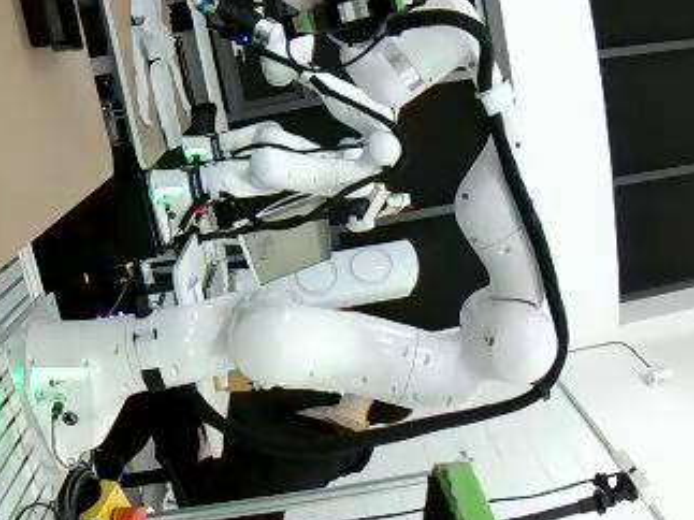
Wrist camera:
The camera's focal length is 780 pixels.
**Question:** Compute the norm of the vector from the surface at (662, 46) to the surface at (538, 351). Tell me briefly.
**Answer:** Somewhere around 4.67 metres.

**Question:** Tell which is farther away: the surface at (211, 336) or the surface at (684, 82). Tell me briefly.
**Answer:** Looks like the surface at (684, 82).

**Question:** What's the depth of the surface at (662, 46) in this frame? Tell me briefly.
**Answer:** The surface at (662, 46) sits about 4.93 metres away.

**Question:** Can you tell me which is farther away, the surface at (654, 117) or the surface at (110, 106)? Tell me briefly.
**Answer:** The surface at (654, 117) is deeper.

